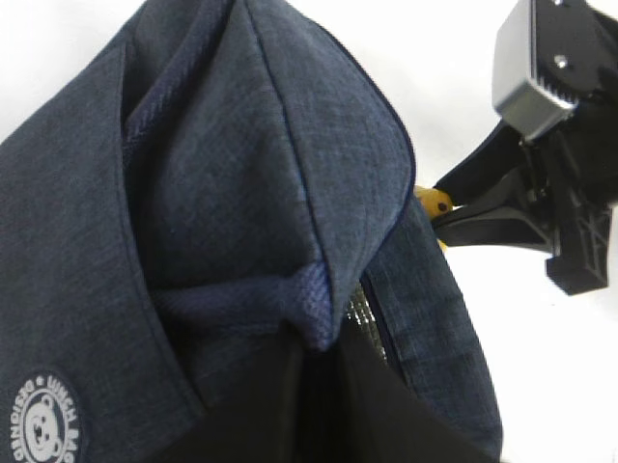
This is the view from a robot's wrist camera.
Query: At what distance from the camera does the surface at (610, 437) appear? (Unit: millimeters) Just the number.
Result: 377
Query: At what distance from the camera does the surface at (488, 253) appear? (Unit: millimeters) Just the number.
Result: 418
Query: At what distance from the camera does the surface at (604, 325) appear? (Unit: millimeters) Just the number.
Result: 417
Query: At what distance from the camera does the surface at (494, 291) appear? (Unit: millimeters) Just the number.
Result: 405
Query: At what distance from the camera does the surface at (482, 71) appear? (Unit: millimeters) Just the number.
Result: 498
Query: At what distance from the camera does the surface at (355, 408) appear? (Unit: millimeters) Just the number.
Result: 76
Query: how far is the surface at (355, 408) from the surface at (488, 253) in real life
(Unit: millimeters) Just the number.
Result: 373
